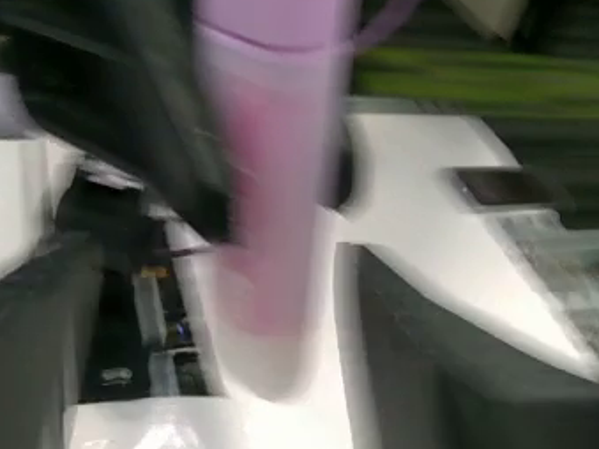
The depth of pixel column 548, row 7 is 3.29 m.
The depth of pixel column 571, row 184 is 2.55 m.
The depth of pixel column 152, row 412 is 0.53 m.
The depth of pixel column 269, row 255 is 0.13 m.
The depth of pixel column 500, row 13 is 3.40 m.
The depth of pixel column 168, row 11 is 0.11 m.
